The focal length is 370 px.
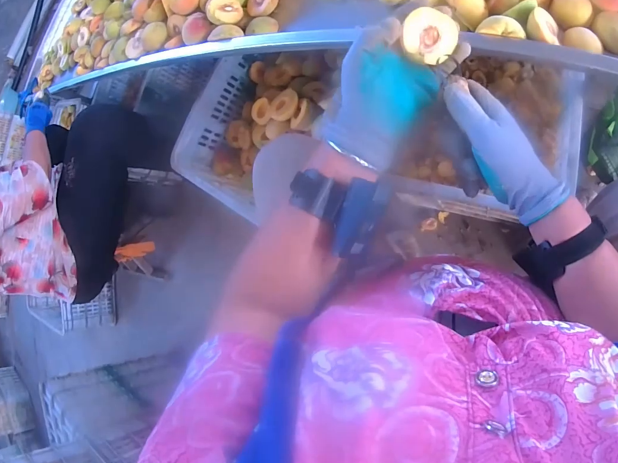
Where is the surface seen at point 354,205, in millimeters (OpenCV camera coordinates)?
(38, -22, 307)

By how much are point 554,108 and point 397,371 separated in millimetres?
604

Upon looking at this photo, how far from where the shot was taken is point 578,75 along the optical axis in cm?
42.3

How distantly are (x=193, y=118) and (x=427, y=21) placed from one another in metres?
0.62

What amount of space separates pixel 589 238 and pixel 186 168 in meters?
0.78

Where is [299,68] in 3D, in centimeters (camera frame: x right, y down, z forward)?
(-3.8, -36.5, 77.7)

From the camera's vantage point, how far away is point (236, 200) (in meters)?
0.71

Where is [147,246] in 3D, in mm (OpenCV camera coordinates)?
(-570, 47, 1183)

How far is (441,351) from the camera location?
0.698 feet

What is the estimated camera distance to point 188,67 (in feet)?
3.52

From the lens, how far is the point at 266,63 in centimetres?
84.7

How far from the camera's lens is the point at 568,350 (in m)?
0.18

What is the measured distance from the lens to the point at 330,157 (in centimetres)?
32.7

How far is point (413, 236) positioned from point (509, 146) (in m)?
0.51

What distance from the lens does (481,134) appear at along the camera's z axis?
10.92 inches

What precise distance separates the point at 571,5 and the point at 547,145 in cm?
27.4

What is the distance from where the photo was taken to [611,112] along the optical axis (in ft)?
1.35
